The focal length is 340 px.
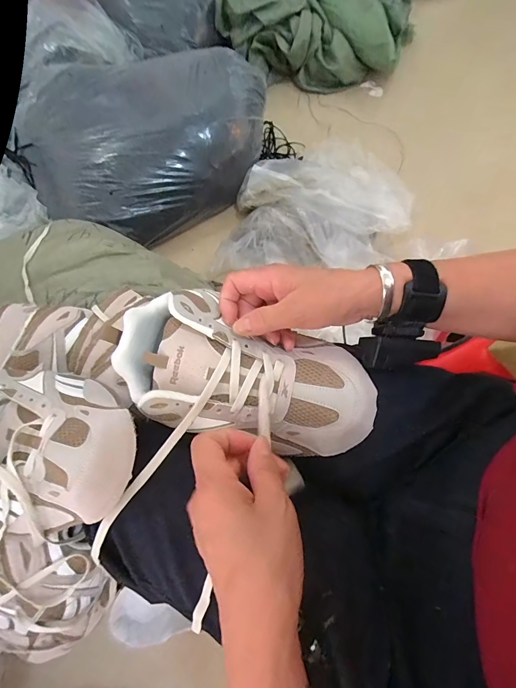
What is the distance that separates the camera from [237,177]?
31.38 inches

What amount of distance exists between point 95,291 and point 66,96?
1.702 feet

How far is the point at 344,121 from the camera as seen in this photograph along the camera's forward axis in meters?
1.014

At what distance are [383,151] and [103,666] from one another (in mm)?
1369

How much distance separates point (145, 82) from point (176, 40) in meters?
0.228

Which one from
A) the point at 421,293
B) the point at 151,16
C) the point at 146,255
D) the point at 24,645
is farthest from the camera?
the point at 151,16

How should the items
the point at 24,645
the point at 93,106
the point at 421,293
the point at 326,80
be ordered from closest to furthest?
the point at 421,293 < the point at 24,645 < the point at 93,106 < the point at 326,80

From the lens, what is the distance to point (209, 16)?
86.4 centimetres

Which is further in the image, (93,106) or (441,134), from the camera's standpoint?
(441,134)

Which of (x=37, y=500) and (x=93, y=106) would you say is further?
(x=93, y=106)

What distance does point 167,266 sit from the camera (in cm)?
61.8

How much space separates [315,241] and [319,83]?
1.832 feet

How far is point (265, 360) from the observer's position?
306mm

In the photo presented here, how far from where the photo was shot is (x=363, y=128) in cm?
101.9

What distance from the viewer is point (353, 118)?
3.318 ft

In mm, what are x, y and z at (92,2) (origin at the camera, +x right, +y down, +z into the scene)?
(-409, -841, 839)

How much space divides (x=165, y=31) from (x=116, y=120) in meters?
0.317

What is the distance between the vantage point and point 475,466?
288 millimetres

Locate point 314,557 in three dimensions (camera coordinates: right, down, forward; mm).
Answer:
(51, 193, 308)

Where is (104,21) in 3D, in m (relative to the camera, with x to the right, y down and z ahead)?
(-0.377, -0.792, 0.836)

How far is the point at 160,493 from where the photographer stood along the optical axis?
10.97 inches

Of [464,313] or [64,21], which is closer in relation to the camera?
[464,313]

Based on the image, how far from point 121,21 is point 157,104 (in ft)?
1.088
